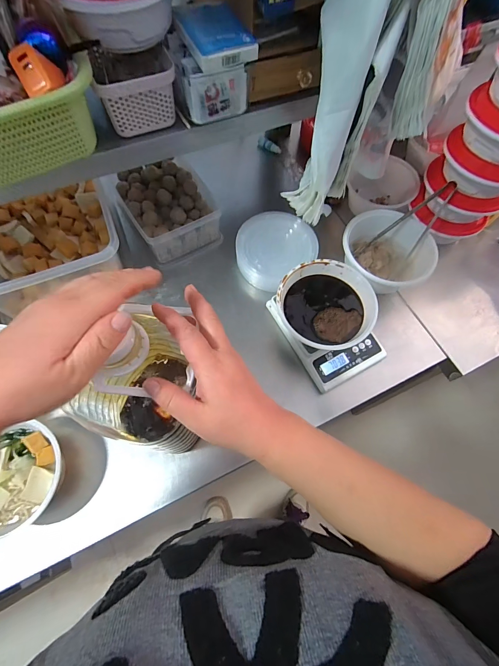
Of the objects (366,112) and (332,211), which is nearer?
(366,112)

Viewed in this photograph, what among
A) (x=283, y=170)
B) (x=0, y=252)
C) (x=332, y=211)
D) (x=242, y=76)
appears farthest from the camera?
(x=283, y=170)

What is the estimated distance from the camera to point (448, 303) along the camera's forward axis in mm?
687

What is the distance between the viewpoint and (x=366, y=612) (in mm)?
192

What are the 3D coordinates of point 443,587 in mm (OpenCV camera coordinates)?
(145, 189, 232)

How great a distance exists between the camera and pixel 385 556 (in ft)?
0.820

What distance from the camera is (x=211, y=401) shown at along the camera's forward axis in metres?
0.252

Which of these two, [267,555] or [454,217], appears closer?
[267,555]

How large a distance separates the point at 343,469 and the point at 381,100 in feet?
1.983

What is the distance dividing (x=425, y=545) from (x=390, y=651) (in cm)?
9.0

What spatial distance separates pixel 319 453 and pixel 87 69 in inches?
19.22

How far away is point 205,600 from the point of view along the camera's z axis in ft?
0.695

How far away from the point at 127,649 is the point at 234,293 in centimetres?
56.1

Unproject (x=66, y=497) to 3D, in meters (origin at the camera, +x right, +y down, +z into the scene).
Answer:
(-0.300, 0.270, 0.512)

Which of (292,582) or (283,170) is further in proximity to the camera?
(283,170)

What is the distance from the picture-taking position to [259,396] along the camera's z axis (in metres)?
0.270

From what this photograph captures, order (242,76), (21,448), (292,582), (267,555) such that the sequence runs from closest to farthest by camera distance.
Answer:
(292,582) → (267,555) → (242,76) → (21,448)

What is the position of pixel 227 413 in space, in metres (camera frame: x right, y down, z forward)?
(-0.018, 0.064, 0.251)

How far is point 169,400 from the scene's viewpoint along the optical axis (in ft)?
0.839

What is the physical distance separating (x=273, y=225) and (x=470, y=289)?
52.8cm

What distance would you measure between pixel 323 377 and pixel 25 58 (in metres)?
0.578

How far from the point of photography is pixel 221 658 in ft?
0.599

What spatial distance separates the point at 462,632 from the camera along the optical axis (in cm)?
20.1
